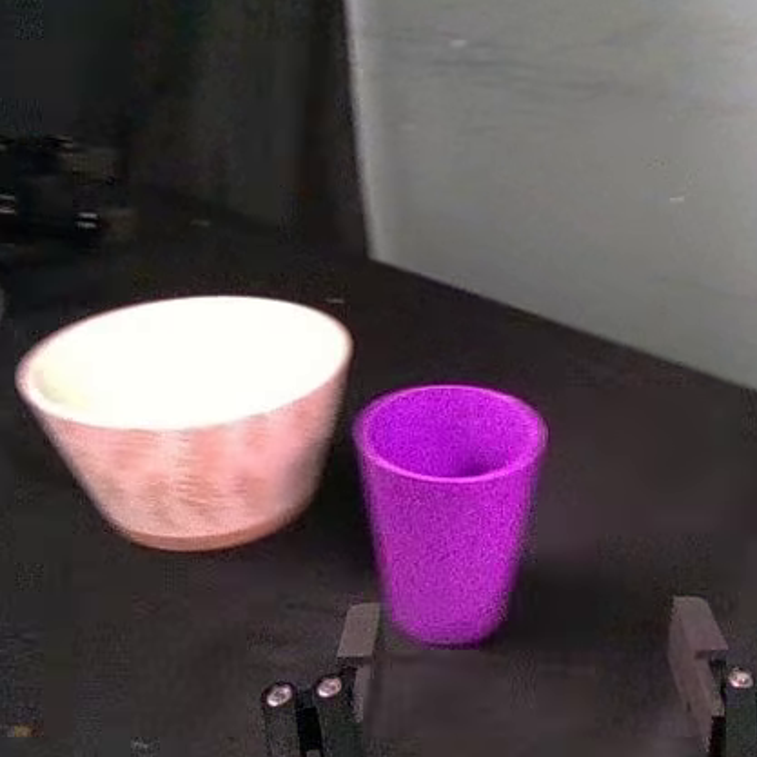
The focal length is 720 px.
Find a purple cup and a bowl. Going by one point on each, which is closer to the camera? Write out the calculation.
Purple cup: pixel (449, 454), depth ≈ 29.5 cm
Bowl: pixel (182, 427), depth ≈ 25.5 cm
Compare the depths: 25.5 < 29.5
Closer to the camera: bowl
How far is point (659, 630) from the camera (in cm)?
28.6
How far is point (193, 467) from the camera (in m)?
0.268
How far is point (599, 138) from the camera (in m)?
0.811
